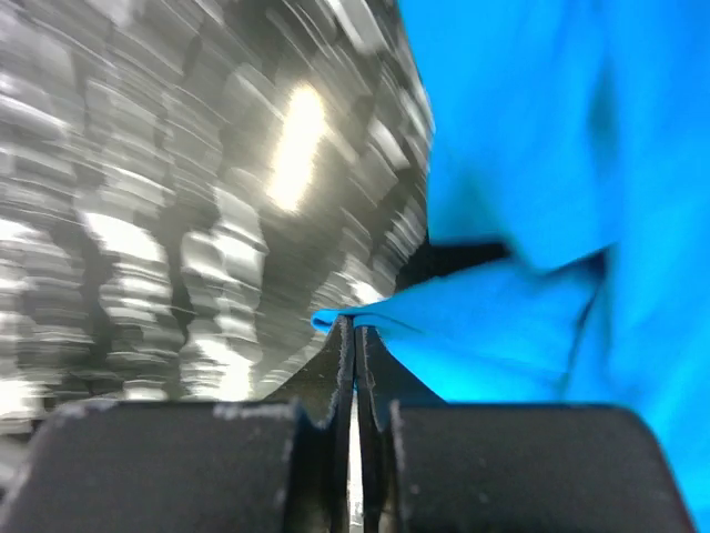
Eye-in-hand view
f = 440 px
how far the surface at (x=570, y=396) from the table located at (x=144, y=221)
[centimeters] ~20.9 centimeters
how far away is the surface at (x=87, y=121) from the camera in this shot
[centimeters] Roughly 19.2 centimeters.
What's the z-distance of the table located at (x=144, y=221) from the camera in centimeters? Close to 20.6 centimeters.
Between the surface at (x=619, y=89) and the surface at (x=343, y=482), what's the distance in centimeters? About 15.5 centimeters apart.
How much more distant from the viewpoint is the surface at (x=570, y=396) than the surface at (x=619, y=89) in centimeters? The surface at (x=570, y=396) is 3.8 centimeters farther back.
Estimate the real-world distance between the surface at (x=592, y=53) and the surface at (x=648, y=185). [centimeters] About 5.0 centimeters apart.
